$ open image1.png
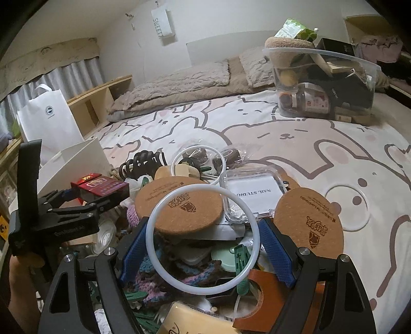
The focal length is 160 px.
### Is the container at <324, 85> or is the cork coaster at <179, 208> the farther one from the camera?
The container is farther.

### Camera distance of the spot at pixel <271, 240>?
The depth is 8.8 cm.

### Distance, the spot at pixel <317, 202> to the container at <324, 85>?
About 36.5 cm, straight-line.

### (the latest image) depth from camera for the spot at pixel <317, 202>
Its depth is about 13.6 cm.

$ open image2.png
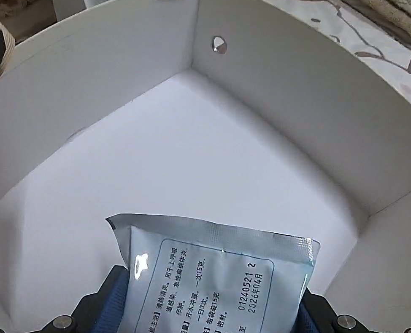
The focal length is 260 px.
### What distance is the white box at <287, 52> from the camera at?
Somewhere near 19.4 cm.

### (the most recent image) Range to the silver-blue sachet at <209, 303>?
That's 8.7 cm.

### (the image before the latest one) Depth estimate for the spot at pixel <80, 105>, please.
The depth is 85.2 cm.

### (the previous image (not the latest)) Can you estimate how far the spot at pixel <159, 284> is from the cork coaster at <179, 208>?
They're about 7.6 cm apart.

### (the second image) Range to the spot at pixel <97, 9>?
15.3 cm.

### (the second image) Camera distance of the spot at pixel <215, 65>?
It's about 26.2 cm away.

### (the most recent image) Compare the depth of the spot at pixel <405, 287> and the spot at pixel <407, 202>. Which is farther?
Looks like the spot at pixel <407, 202>.

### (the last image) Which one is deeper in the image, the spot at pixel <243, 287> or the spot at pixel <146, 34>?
That's the spot at pixel <146, 34>.

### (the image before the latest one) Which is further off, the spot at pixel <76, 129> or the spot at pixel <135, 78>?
The spot at pixel <135, 78> is the farther one.

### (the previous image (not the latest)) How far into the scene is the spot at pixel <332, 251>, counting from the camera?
I'd say 10.4 cm.

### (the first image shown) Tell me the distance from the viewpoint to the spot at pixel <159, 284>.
10.8 cm, roughly.

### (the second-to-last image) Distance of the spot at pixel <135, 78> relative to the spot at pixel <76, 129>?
approx 87.9 cm

